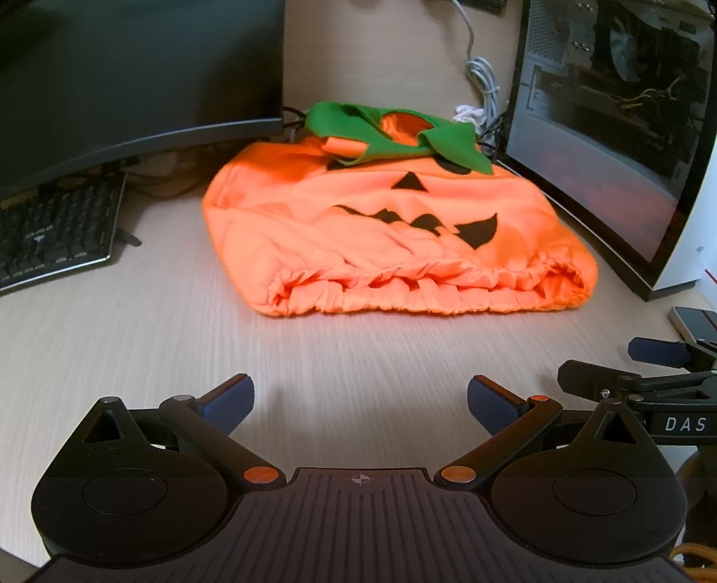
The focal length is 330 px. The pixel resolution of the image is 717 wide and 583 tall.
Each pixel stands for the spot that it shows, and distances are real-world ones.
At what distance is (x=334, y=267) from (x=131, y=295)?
16.8 cm

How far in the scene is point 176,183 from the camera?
0.36 m

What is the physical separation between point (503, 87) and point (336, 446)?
63.4 centimetres

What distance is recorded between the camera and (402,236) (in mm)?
253

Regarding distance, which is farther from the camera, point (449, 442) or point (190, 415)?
point (449, 442)

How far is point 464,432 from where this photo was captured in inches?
7.11

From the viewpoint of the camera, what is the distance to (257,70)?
0.780ft

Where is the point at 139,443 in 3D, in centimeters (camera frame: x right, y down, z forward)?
(-5.3, 3.4, 6.1)

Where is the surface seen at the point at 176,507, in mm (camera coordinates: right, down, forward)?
(-34, 38, 45)

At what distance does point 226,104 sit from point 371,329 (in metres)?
0.24

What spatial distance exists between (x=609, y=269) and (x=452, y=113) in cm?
37.9

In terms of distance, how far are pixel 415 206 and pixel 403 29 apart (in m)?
0.36

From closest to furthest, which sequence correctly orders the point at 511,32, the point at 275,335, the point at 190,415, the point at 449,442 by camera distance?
1. the point at 190,415
2. the point at 449,442
3. the point at 275,335
4. the point at 511,32

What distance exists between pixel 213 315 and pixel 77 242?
18.0cm

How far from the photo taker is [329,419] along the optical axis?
17.9cm

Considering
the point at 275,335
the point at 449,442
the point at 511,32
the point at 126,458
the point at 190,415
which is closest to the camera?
the point at 126,458

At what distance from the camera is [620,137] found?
0.31 metres

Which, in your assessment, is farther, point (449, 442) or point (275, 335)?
point (275, 335)

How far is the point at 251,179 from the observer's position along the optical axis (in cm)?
32.2

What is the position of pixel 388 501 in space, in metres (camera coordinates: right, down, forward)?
(0.005, 0.037, 0.054)

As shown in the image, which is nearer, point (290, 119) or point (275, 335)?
point (275, 335)

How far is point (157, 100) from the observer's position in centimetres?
21.8

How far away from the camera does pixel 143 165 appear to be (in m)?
0.33
